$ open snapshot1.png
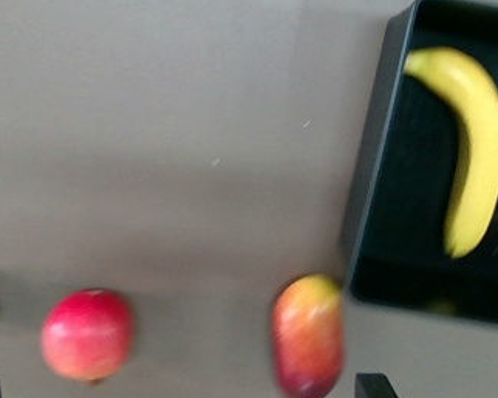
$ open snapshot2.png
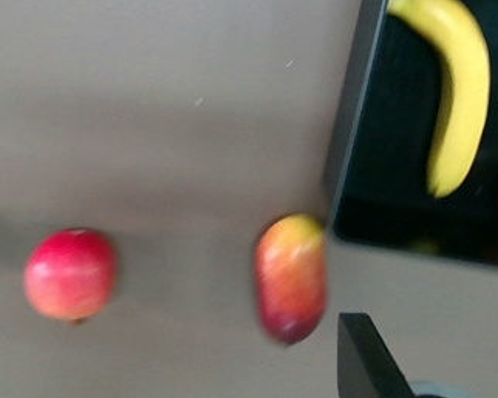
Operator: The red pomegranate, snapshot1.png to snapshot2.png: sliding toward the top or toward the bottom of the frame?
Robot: toward the top
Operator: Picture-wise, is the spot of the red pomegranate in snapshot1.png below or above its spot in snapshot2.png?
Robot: below
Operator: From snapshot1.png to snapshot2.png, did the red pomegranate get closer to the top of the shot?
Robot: yes
